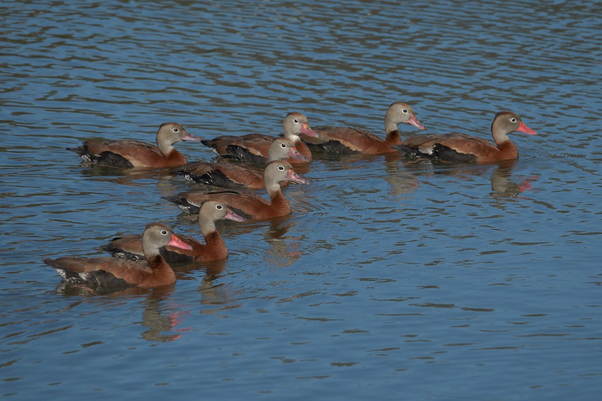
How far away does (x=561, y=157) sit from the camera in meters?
16.8

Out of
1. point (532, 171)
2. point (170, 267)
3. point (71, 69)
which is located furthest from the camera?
point (71, 69)

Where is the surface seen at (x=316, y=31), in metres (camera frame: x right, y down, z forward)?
(0.42, -4.53, 25.12)

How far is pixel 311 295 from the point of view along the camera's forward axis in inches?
401

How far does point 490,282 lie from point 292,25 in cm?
1623

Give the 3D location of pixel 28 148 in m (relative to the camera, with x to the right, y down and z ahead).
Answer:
(-4.69, -0.89, 16.16)

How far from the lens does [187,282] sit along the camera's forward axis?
35.7 feet

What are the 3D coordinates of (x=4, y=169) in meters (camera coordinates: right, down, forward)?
(-4.71, -0.49, 14.93)

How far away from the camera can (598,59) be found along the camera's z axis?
2275 centimetres

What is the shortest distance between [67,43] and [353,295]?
1492 centimetres

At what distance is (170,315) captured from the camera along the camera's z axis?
31.7 feet

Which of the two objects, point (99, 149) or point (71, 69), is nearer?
point (99, 149)

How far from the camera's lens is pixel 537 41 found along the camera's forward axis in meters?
24.4

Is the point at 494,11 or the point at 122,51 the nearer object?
the point at 122,51

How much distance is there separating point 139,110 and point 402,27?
9.60 metres

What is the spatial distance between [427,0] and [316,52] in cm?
707

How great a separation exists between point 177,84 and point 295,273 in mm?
10528

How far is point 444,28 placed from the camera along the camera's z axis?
25.6 meters

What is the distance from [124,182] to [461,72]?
390 inches

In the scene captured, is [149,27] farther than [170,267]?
Yes

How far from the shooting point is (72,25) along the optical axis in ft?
79.7

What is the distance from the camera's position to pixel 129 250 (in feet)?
36.7

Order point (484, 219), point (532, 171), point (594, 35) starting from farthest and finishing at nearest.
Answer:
point (594, 35) > point (532, 171) > point (484, 219)
